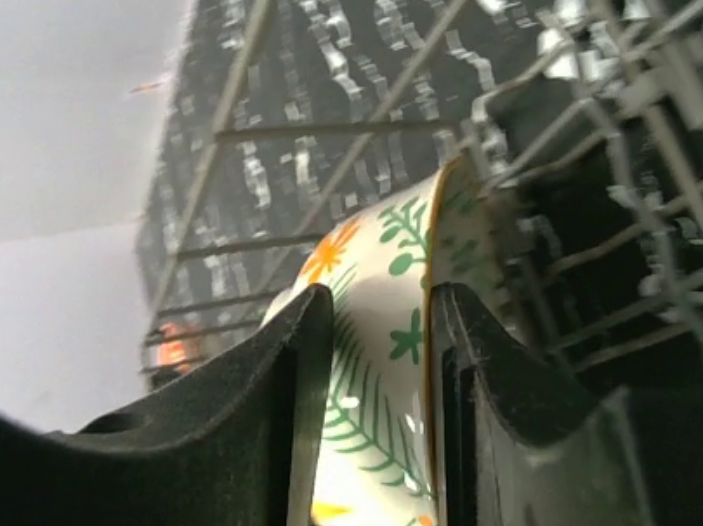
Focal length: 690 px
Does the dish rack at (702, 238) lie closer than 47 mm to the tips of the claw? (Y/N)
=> N.
